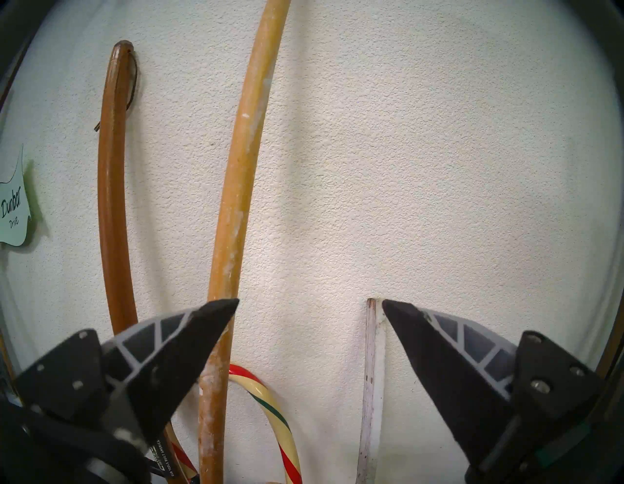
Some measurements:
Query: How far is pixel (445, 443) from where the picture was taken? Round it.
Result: roughly 14 in
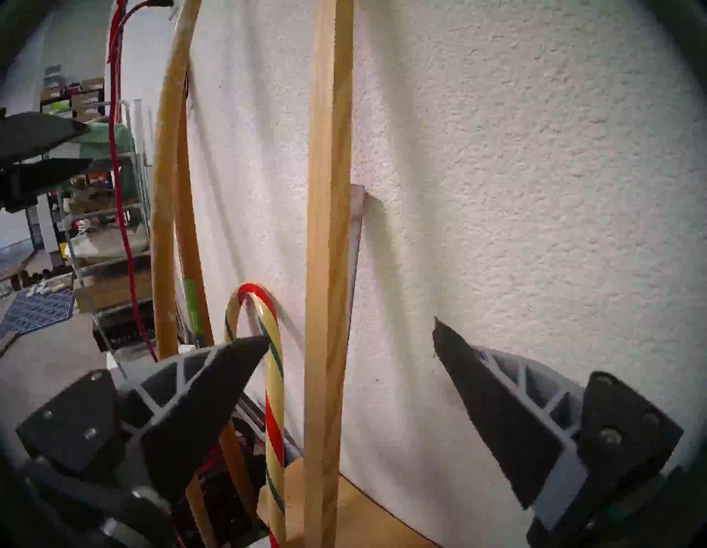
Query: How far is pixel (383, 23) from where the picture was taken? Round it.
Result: roughly 7 in
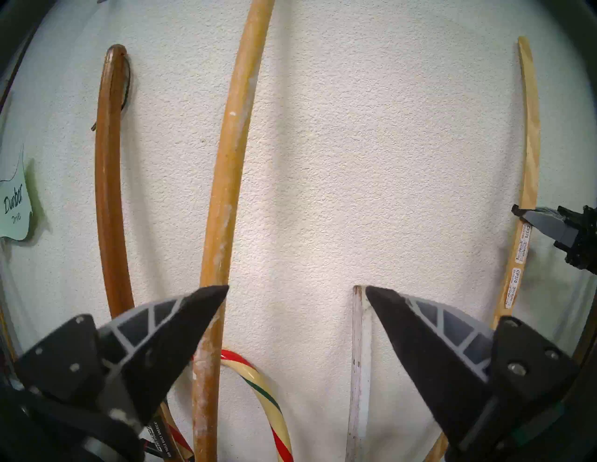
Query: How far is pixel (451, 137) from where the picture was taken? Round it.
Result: roughly 11 in
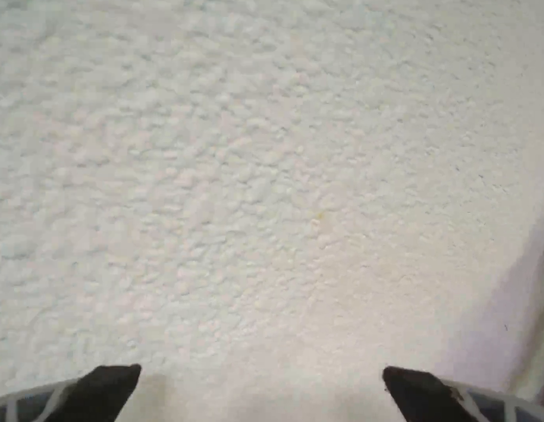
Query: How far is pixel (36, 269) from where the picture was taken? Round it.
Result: roughly 4 in
